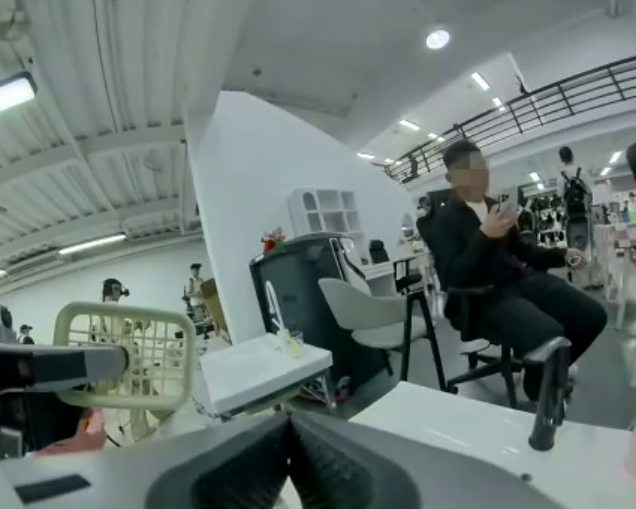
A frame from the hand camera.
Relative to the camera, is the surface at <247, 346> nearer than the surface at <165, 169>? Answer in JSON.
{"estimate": true}
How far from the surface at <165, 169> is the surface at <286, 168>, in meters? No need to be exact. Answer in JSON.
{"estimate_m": 1.6}
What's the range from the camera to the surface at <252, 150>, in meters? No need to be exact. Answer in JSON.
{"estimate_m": 2.8}
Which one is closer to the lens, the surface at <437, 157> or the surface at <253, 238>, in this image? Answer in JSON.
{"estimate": "surface at <253, 238>"}
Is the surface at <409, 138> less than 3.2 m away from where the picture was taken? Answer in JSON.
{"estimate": false}
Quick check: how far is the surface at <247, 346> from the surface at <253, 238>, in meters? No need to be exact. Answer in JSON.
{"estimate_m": 1.6}
